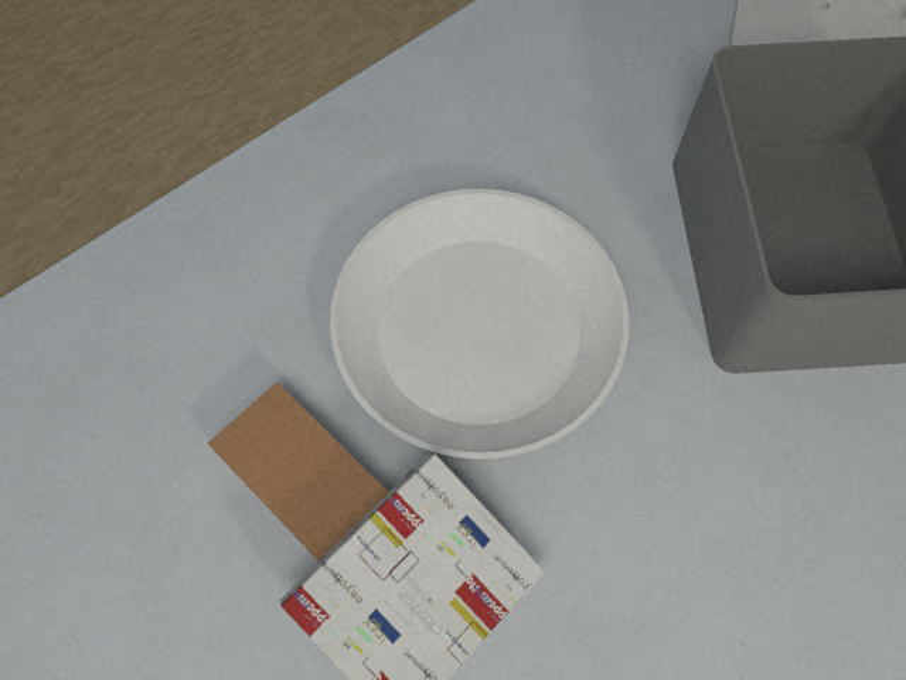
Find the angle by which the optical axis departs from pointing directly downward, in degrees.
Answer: 24
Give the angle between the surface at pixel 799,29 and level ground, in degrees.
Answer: 0
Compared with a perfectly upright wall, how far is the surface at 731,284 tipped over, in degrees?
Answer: 0
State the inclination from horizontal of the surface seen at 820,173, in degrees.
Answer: 0
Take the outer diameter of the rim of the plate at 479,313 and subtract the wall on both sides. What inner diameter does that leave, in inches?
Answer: 6.7
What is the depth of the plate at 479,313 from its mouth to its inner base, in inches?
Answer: 0.8
